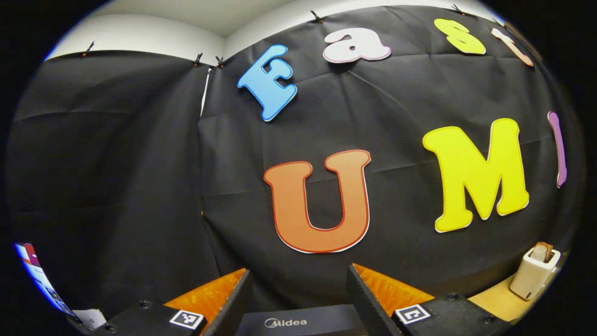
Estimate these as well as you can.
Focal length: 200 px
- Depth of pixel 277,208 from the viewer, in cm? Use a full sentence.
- Seen from the camera, pixel 277,208 lies at a depth of 55.5cm.
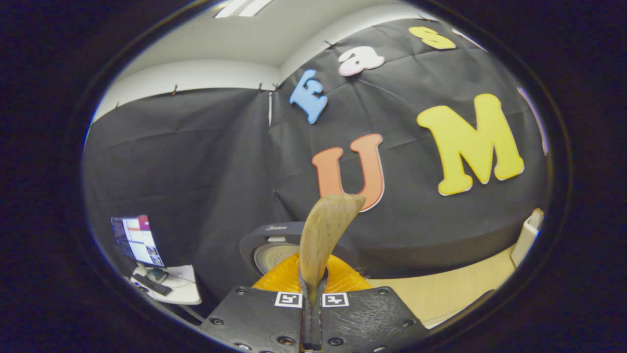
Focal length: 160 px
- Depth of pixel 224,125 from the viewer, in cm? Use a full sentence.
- Seen from the camera, pixel 224,125 lies at a depth of 82.1cm.
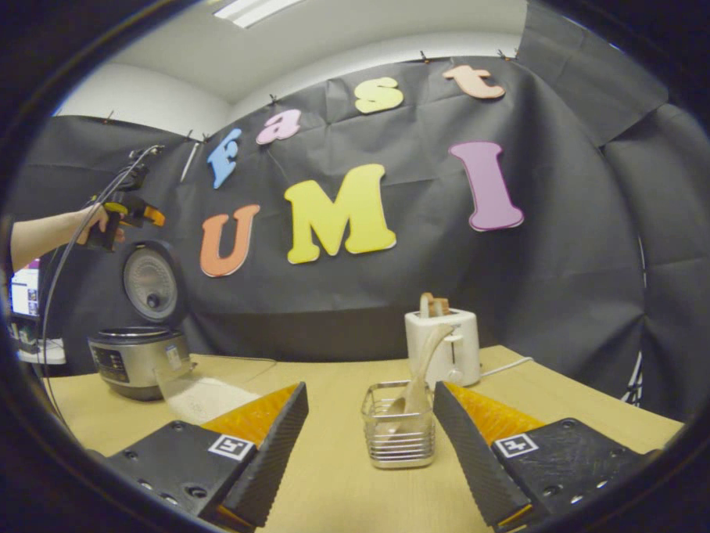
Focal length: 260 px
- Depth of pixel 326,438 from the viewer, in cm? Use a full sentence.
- Seen from the camera, pixel 326,438 lies at a depth of 27.9cm.
